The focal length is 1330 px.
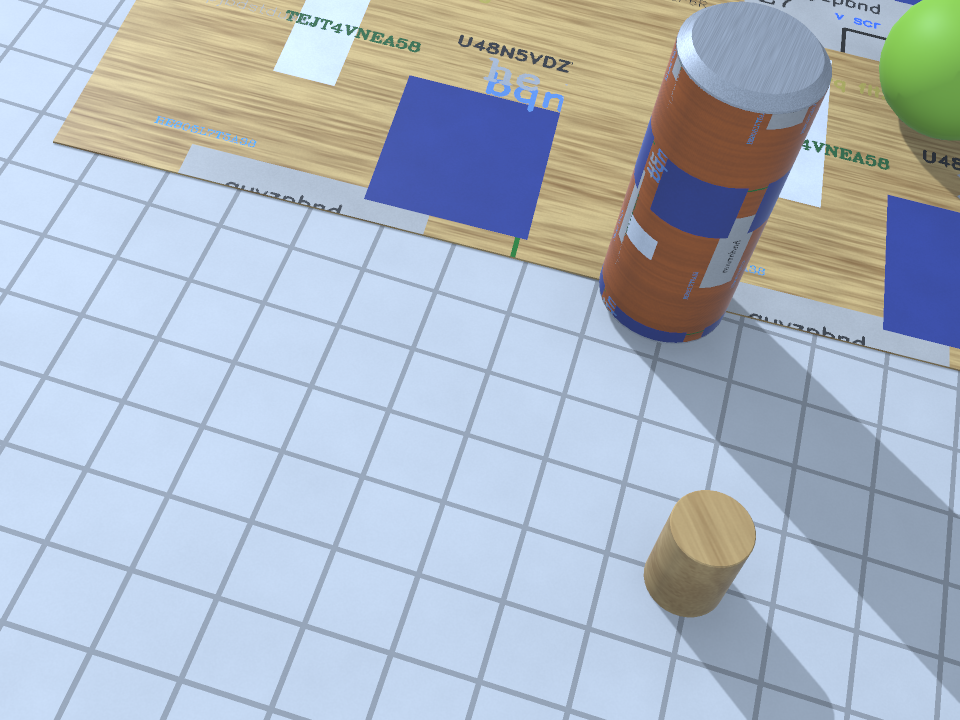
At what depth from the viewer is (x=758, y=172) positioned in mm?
451

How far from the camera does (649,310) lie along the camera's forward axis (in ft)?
1.69

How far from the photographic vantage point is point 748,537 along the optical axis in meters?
0.44

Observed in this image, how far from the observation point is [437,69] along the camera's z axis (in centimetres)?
61.0

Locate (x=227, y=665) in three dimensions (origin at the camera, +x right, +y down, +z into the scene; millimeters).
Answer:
(-82, 99, 432)

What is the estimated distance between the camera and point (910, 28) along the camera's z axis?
0.59 metres

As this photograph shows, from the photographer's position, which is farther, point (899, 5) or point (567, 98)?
point (899, 5)

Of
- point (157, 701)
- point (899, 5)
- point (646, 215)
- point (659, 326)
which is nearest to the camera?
point (157, 701)

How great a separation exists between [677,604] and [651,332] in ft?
0.38

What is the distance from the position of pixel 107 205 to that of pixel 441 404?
16.1cm

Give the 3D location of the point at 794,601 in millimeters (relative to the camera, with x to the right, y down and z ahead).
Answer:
(112, 86, 474)

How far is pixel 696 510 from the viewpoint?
445mm

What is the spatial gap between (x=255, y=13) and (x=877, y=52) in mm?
304

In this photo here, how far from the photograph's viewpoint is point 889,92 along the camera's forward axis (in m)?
0.61

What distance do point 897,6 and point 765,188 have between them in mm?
280

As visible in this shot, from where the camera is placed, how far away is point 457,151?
22.86 inches

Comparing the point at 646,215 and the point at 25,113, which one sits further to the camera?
the point at 25,113
